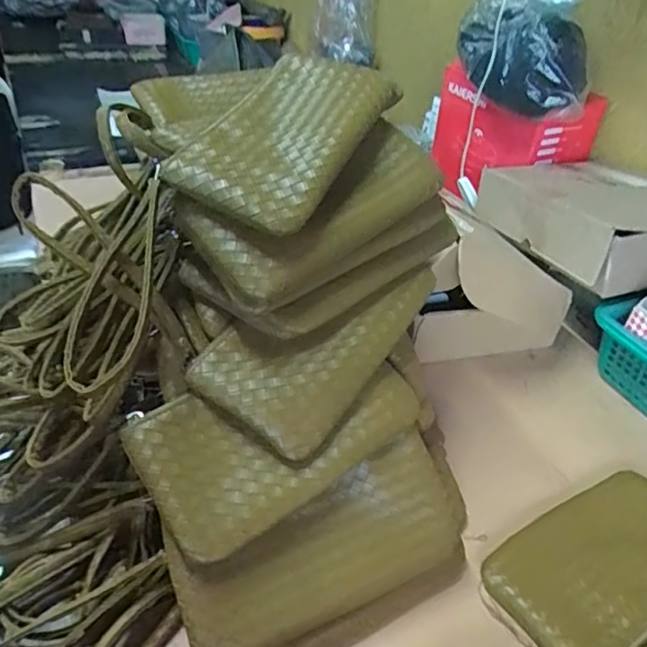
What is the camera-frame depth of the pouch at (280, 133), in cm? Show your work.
Edges: (333, 60), (217, 211)
Actual span across the line of sight ≈ 14.8 cm
Span in the image = √((333 - 217)² + (211 - 60)²) = 190 px
Focal length ≈ 580 px
Distance = focal length · actual span / span in the image = 580 · 14.8 / 190 = 45.2 cm
